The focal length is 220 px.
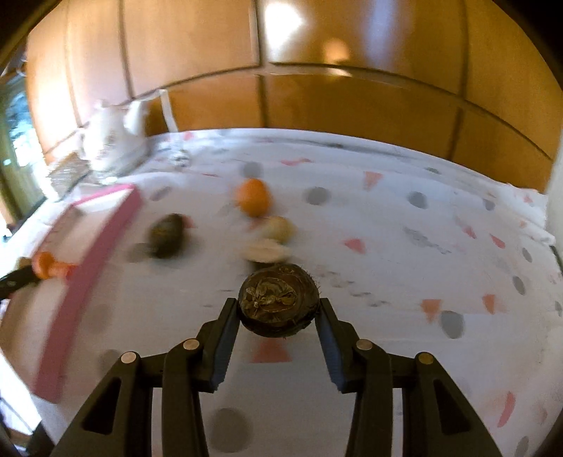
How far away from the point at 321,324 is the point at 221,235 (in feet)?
0.49

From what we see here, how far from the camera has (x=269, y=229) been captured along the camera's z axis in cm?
20.0

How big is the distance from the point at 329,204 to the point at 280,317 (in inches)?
6.93

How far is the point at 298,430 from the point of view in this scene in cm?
9.4

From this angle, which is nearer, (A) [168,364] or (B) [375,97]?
(A) [168,364]

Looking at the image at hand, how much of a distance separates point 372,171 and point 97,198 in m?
0.43

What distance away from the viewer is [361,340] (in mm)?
77

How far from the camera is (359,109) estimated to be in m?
0.32

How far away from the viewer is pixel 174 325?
14.6 cm

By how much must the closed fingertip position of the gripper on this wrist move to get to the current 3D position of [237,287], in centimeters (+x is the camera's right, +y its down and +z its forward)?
(-3.3, -0.1, 4.3)

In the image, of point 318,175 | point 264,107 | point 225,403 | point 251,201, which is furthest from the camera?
point 264,107

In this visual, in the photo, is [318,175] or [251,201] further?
[318,175]

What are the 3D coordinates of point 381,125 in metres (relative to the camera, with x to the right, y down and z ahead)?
(0.198, -0.224, 0.326)

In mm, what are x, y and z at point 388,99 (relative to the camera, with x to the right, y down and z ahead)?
(202, -263, 287)

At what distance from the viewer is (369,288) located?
0.17m

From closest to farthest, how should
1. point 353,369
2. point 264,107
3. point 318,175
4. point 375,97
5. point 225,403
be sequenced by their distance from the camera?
point 353,369 < point 225,403 < point 318,175 < point 375,97 < point 264,107

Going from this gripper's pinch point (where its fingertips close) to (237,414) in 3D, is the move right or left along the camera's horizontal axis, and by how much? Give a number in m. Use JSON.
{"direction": "left", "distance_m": 0.025}

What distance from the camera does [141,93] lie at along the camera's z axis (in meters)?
0.38

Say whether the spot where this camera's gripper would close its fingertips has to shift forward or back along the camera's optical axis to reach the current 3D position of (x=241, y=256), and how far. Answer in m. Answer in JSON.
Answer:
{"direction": "forward", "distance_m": 0.068}

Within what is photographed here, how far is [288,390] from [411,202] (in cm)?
25.9

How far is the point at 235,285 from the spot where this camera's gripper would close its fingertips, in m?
0.06

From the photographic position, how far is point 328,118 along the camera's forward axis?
35.1 cm

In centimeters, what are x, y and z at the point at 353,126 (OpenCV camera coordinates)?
(14.6, -22.4, 34.7)

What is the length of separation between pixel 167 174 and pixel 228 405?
32.1cm

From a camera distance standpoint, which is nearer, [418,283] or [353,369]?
[353,369]

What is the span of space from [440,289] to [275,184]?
0.23m

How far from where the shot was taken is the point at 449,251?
0.19 metres
